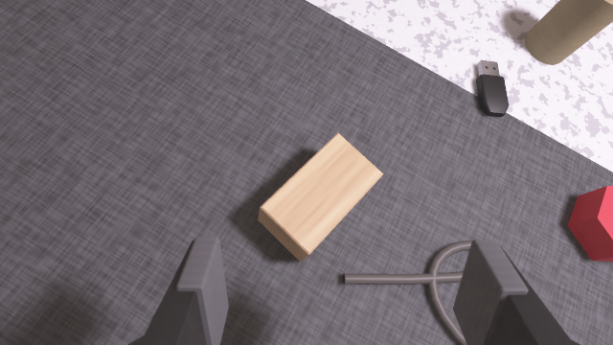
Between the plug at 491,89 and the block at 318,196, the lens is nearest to the block.
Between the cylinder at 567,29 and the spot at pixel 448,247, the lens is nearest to the spot at pixel 448,247.
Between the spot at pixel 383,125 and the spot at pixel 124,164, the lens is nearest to the spot at pixel 124,164.
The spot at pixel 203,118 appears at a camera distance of 21.1 centimetres.
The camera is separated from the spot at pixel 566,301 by 20.8 centimetres.
